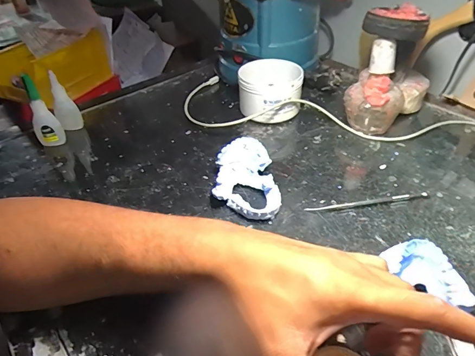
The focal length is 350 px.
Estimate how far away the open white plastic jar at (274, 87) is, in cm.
52.2
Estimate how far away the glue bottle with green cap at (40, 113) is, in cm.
46.8
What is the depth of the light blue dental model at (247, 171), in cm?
40.5
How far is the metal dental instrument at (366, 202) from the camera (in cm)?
38.2
